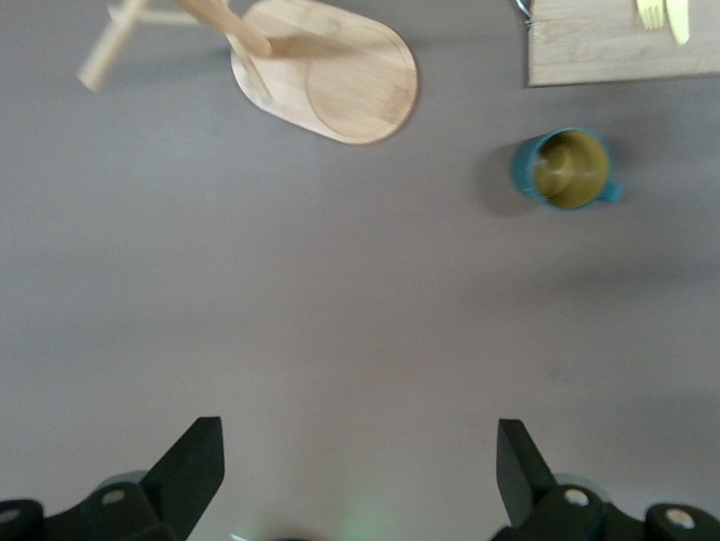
Question: How far should I advance the hand so its fingertips are level with the handle at x=238, y=28?
Answer: 29.2 centimeters

Question: Along the gripper's own up/down axis, how far is the handle at x=238, y=28 from the gripper's pointing line?
Answer: 26.2 centimeters up

Question: Sideways move to line up with the handle at x=238, y=28, please.
Answer: 13.0 centimeters to the left

